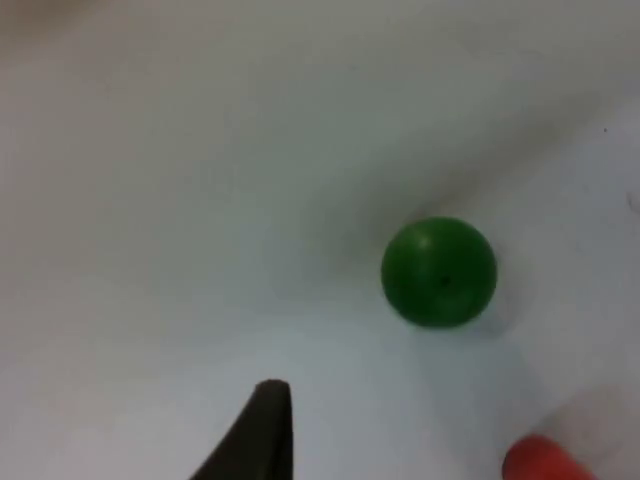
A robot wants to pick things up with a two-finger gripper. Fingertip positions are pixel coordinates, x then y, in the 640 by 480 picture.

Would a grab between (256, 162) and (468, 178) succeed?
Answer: No

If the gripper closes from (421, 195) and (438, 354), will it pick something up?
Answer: Yes

